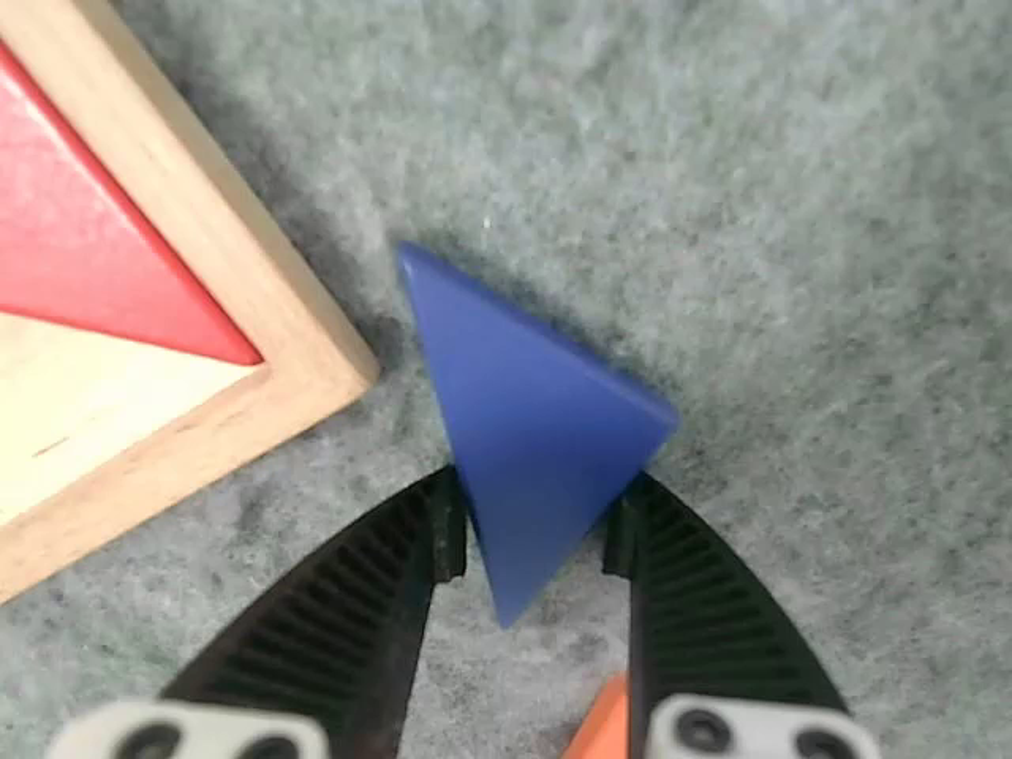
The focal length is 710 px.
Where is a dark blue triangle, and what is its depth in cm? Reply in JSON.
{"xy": [530, 413], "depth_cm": 10.2}
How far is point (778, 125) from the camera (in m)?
0.10
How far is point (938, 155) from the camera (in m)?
0.10
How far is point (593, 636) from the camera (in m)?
0.13
